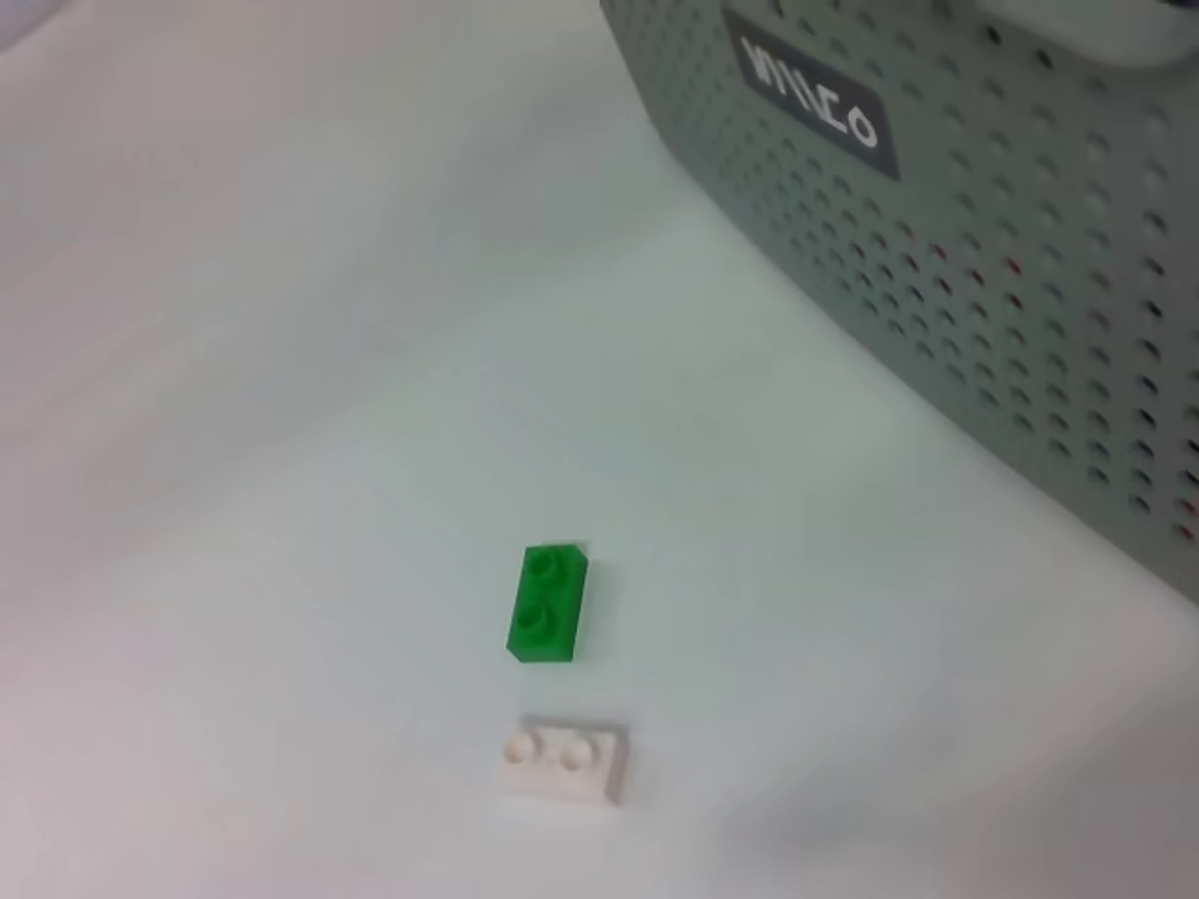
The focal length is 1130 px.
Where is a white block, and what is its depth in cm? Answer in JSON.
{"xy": [561, 759], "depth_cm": 27.9}
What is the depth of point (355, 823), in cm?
30.1
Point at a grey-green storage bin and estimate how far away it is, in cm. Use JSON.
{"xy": [975, 242], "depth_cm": 21.7}
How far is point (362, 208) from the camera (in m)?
0.445
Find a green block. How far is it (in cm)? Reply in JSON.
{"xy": [546, 602], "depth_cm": 30.6}
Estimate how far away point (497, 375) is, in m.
0.371
